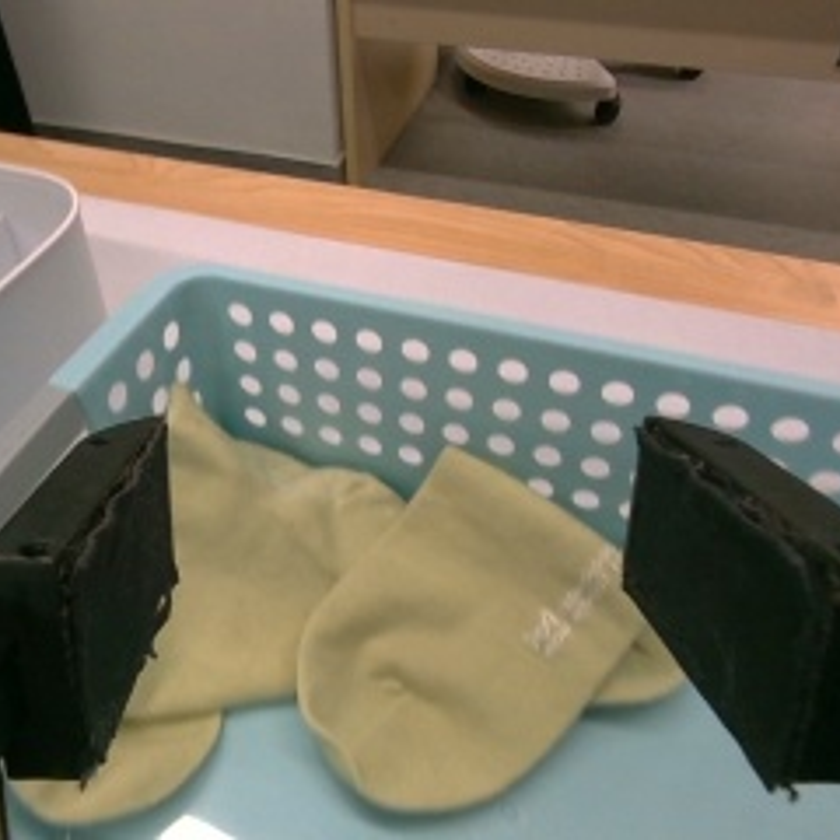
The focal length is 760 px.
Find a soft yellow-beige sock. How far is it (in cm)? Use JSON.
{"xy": [474, 635], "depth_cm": 22.6}
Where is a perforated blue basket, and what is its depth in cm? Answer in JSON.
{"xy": [365, 379], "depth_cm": 24.8}
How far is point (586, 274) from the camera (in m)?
0.399
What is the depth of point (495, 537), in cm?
23.4
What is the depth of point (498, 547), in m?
0.234
